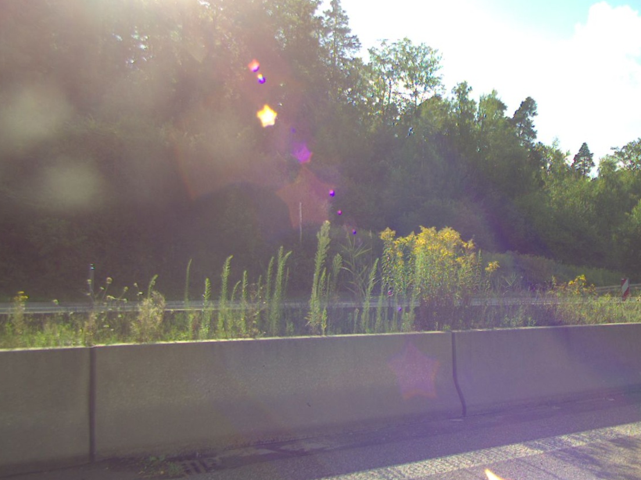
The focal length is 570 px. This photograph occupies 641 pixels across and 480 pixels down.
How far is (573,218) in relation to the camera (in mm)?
53645

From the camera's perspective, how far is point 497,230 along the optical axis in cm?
5959

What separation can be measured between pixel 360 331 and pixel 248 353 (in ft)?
3.73

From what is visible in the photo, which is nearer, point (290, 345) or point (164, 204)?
point (290, 345)

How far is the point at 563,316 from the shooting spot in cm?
733

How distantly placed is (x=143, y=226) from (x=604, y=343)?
2315 cm

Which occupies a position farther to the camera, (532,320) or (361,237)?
(361,237)

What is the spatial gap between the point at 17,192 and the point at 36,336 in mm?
21915

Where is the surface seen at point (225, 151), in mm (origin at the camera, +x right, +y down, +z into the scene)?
(-4621, -4176, 29173)

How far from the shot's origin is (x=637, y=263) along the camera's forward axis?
40.7 metres

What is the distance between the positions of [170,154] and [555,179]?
47644mm

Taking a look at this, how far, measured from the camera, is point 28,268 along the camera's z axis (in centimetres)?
2416

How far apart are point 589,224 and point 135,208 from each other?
1736 inches

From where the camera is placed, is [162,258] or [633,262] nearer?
[162,258]

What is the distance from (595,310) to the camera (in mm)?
7637

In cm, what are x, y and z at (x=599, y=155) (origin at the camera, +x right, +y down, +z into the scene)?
(3577, -1048, 7079)

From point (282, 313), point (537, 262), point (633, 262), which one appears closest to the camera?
point (282, 313)

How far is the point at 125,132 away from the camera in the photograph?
28.6 meters

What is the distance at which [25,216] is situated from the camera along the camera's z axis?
24.6 metres

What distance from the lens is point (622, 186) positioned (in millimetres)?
75173

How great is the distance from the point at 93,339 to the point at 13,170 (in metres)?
21.7

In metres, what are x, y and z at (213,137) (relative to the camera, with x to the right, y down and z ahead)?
(-5.62, -5.23, 31.65)

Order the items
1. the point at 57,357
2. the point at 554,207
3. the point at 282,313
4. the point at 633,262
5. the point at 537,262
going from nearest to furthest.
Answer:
the point at 57,357 < the point at 282,313 < the point at 537,262 < the point at 633,262 < the point at 554,207
